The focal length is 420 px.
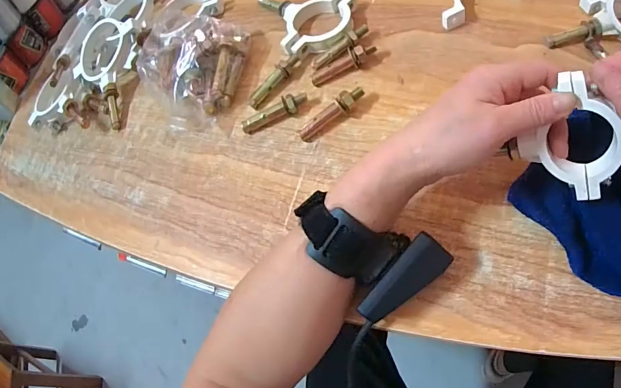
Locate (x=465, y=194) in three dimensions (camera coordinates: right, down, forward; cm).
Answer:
(11.7, 0.0, 30.1)

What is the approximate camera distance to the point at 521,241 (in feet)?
0.899

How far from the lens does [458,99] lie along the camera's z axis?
8.65 inches

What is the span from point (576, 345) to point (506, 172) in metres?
0.144

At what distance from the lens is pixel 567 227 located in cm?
25.3

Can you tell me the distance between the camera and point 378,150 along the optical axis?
0.243 metres

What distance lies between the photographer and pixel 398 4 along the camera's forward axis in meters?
0.399

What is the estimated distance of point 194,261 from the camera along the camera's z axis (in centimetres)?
36.1

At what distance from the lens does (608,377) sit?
430 millimetres

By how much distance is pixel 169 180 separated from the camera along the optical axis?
40.4 cm

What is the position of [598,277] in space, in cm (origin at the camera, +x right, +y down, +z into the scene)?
(20.0, 6.3, 24.0)

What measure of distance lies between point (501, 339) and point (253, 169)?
25.0 centimetres

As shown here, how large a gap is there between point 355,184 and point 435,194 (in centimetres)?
9.2

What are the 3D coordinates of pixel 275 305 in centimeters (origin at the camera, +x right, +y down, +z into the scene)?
(-2.5, 7.0, 26.1)

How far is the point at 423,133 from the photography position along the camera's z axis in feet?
0.743

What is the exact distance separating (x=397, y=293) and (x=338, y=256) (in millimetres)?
49

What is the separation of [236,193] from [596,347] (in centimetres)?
31.7
